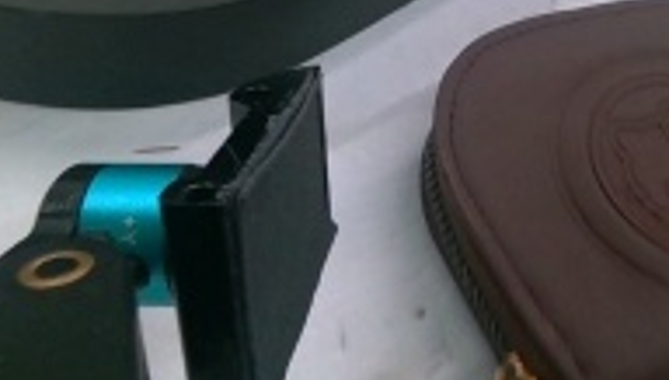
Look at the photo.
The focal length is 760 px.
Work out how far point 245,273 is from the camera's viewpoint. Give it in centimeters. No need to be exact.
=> Approx. 8 centimeters
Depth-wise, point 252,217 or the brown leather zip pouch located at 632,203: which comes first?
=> Point 252,217
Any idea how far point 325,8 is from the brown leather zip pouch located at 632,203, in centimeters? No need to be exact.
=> Approx. 8 centimeters
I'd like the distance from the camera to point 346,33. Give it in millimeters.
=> Approx. 188 millimeters
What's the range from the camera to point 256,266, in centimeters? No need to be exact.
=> Approx. 8 centimeters
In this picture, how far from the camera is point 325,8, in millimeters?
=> Approx. 172 millimeters
